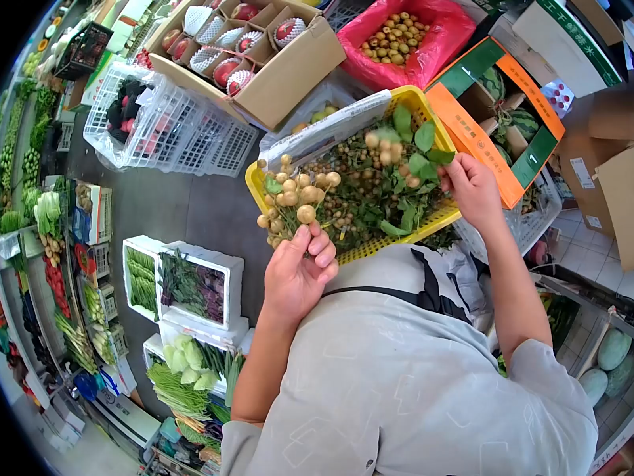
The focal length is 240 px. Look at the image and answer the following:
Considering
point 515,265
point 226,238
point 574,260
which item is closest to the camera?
point 515,265

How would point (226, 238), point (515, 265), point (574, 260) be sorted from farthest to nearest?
point (226, 238), point (574, 260), point (515, 265)

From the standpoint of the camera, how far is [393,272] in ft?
1.09

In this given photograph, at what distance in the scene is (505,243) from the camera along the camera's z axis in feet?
0.91

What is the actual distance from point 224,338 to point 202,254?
0.54 meters

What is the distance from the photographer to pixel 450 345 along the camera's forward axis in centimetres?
23.6

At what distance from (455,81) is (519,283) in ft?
1.85

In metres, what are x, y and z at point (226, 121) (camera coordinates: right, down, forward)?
(-0.461, -0.567, 1.050)

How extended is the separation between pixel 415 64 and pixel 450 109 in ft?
0.53

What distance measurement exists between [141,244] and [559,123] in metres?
2.41

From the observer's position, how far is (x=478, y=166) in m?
0.29

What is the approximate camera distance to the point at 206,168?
1173mm

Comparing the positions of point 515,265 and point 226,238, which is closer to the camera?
point 515,265

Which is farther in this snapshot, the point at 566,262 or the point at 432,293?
the point at 566,262

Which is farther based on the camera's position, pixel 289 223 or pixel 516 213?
pixel 516 213

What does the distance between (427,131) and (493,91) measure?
536 mm

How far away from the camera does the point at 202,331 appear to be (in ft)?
4.52

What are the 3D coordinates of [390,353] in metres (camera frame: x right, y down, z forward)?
(0.074, 0.121, 0.226)

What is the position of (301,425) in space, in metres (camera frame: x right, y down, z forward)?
(-0.021, 0.187, 0.192)

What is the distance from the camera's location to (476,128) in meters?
0.51

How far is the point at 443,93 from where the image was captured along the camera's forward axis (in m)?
0.52

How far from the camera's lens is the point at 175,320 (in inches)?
56.89

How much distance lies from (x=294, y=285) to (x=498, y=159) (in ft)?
2.15
